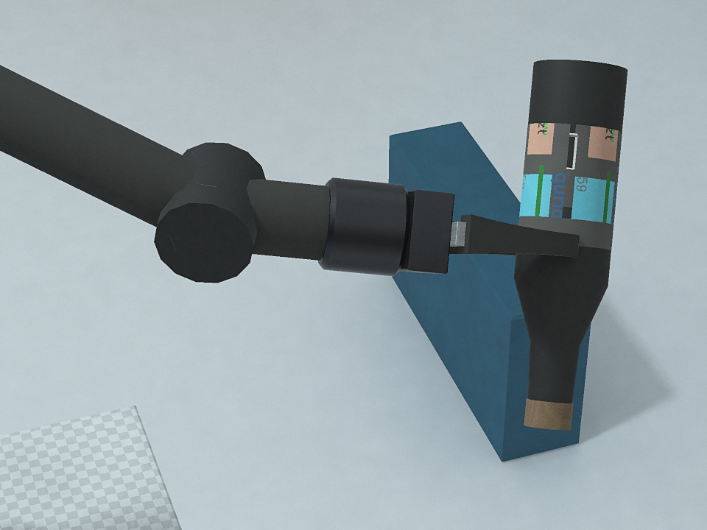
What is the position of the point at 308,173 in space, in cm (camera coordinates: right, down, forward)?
(-7.6, -15.7, 305.3)

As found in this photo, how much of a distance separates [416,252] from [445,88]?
2210 mm

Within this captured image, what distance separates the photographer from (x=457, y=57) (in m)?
3.359

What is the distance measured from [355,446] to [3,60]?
49.13 inches

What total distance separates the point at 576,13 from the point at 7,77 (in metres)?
2.533

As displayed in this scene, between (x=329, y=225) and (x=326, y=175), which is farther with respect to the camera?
(x=326, y=175)

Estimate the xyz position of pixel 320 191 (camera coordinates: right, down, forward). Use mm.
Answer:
(-20, -46, 1101)

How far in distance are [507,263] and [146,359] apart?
0.589 metres

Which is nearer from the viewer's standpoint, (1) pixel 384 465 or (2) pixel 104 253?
(1) pixel 384 465

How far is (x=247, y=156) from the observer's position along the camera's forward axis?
1110 millimetres

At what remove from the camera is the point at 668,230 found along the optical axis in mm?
2919

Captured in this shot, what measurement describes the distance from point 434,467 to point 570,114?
1418 mm

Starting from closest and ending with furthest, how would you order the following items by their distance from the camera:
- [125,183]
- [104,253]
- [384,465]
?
[125,183] < [384,465] < [104,253]

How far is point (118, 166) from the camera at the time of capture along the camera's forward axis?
1073 millimetres

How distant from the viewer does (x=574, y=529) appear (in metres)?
2.381

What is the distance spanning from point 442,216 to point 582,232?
0.090m

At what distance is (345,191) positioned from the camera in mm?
1094

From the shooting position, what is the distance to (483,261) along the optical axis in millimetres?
2422

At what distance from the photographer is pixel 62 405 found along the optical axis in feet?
8.467

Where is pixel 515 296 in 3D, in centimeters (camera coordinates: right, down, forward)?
(21.5, 4.1, 236.1)

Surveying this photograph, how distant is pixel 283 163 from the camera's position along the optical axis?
10.093 feet

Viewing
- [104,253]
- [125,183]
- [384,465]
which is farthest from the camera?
[104,253]

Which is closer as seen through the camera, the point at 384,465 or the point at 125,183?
the point at 125,183
